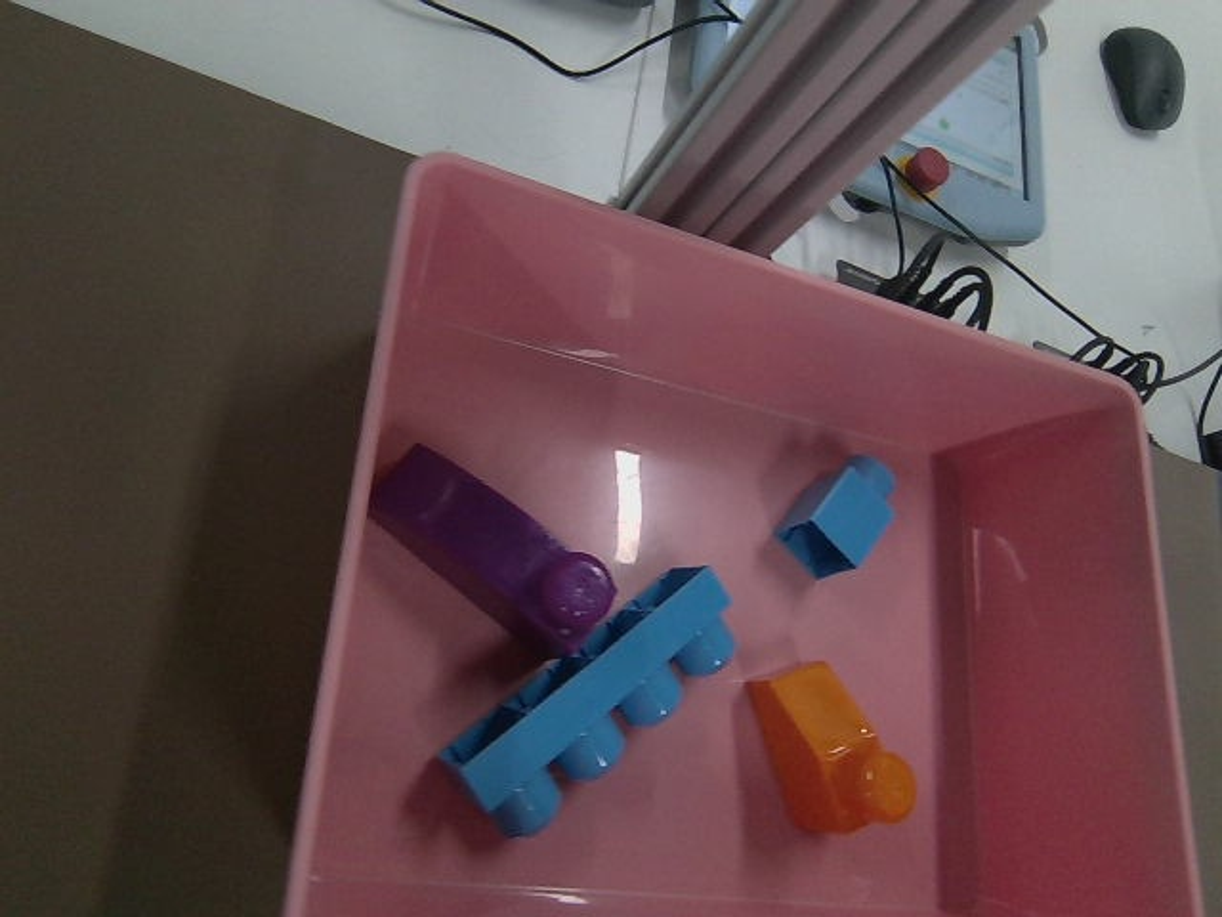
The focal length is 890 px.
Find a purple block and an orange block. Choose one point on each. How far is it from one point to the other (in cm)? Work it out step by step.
Purple block: pixel (545, 591), depth ~ 32.5 cm
Orange block: pixel (842, 784), depth ~ 35.4 cm
Difference in the image plane ~ 14.2 cm
Depth difference = 35.4 - 32.5 = 2.9 cm
Straight-line distance = sqrt(difference in the image plane**2 + depth difference**2) = sqrt(14.2**2 + 2.9**2) = 14.5 cm
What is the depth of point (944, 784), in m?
0.416
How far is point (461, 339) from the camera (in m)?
0.382
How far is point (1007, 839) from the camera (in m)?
0.401
